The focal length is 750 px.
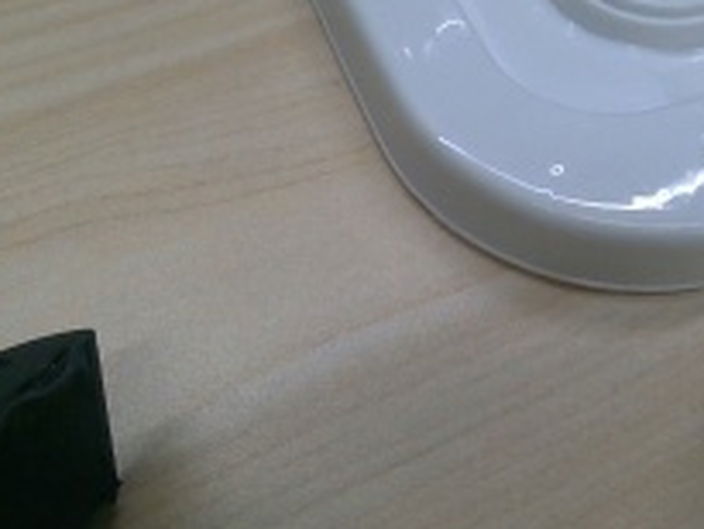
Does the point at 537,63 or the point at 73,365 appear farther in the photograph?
the point at 537,63

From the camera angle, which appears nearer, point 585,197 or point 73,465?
point 73,465

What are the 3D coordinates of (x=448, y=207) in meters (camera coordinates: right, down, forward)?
(0.014, -0.008, 0.111)

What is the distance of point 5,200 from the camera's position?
12.3 cm

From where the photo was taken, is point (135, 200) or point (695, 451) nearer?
point (695, 451)

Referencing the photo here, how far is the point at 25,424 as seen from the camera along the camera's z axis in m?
0.073

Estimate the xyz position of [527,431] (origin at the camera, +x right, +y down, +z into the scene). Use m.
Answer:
(0.024, 0.022, 0.098)

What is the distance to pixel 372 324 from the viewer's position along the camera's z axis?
10.7 cm

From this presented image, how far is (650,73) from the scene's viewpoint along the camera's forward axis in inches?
4.68

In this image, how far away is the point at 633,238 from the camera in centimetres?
9.9

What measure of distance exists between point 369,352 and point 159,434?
0.100 feet

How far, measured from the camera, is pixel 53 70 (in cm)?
13.7

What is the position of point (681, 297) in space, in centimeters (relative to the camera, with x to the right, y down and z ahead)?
(4.9, 0.5, 10.6)

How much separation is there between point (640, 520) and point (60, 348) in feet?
0.237

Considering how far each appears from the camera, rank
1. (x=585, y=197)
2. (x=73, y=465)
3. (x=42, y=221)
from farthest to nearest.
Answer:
(x=42, y=221) → (x=585, y=197) → (x=73, y=465)

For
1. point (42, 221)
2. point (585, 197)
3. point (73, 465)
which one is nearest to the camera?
point (73, 465)

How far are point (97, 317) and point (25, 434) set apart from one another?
40mm

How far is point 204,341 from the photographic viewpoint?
108 millimetres

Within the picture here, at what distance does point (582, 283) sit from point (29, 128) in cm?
9.4

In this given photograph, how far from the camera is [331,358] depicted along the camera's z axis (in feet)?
0.345

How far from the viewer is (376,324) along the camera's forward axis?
0.352ft

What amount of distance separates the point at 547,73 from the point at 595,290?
0.119 ft
